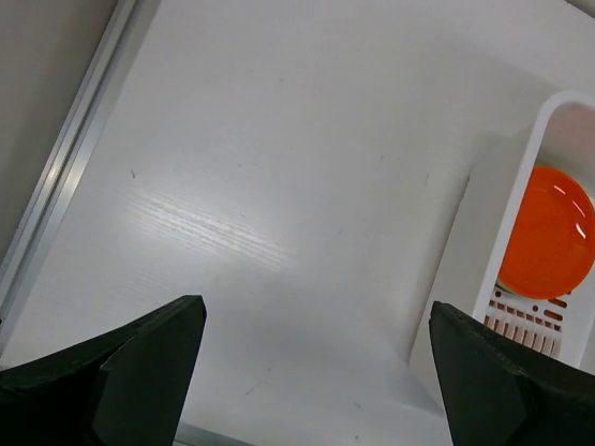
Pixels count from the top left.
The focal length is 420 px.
left or right from the fingertips to the orange plate located at 551,252: Right
lens-to-orange plate located at 551,252 distance: 49.3 cm
